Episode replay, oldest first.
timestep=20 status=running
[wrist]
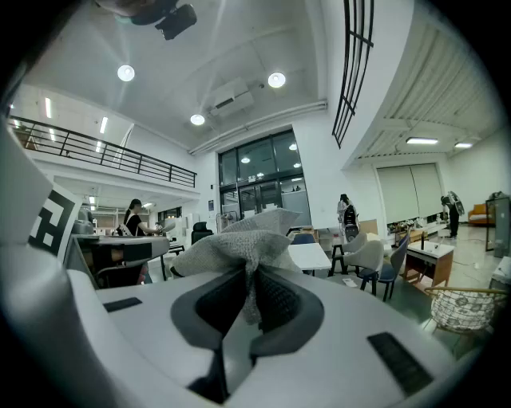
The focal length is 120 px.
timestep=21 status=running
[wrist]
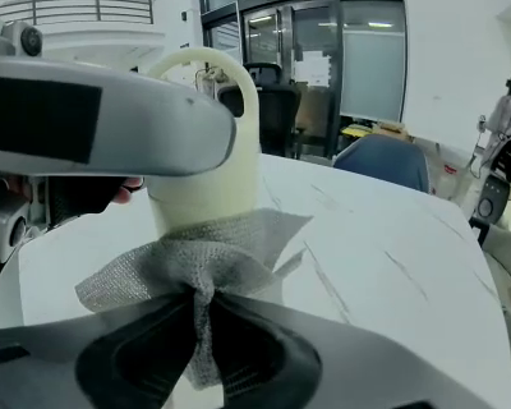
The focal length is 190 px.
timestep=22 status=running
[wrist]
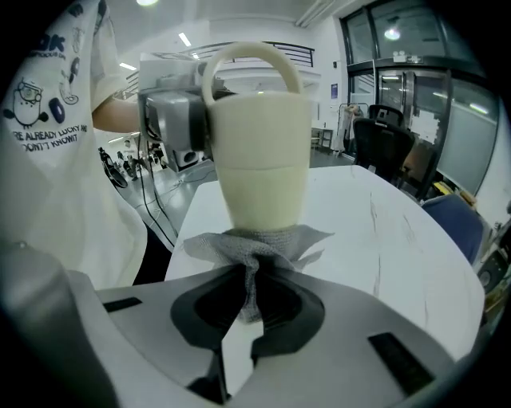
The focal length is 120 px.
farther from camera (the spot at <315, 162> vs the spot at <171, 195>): the spot at <315, 162>
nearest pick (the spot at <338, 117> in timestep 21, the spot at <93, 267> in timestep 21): the spot at <93, 267> in timestep 21
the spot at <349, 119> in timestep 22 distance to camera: 6.8 feet
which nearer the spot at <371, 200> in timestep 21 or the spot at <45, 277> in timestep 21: the spot at <45, 277> in timestep 21
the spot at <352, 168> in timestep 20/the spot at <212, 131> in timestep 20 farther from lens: the spot at <212, 131> in timestep 20
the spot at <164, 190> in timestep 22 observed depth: 7.2 feet
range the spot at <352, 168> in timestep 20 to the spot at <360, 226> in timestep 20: 6.8 feet
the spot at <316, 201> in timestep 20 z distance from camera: 11.4 feet
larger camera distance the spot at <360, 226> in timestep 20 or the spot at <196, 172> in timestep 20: the spot at <196, 172> in timestep 20
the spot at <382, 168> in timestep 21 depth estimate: 2.6 feet
